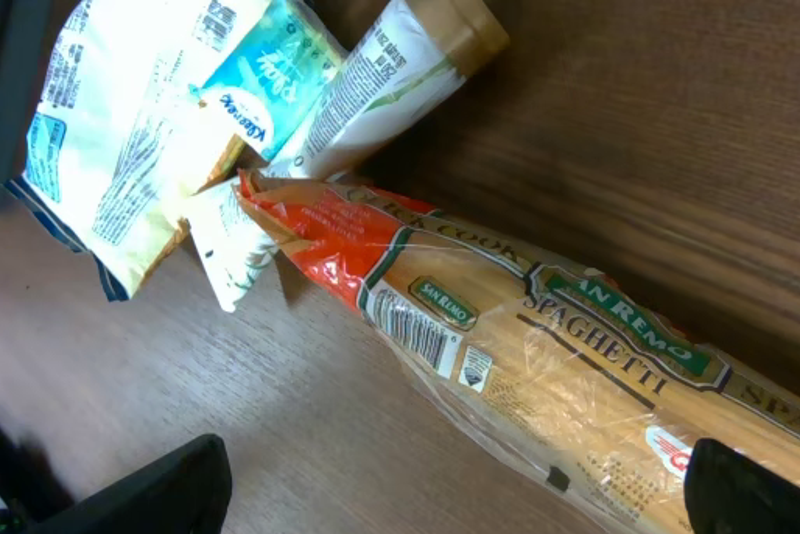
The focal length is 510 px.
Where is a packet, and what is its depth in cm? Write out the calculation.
Location: (559, 371)
Endpoints: (528, 476), (636, 304)
Size in the image = √((636 - 528)² + (476 - 304)²) = 203 px
Actual size ≈ 7.3 cm
Distance = focal length × actual size / size in the image = 510 × 7.3 / 203 = 18.3 cm
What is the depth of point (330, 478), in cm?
27.4
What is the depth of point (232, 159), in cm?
31.6
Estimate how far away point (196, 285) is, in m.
0.33
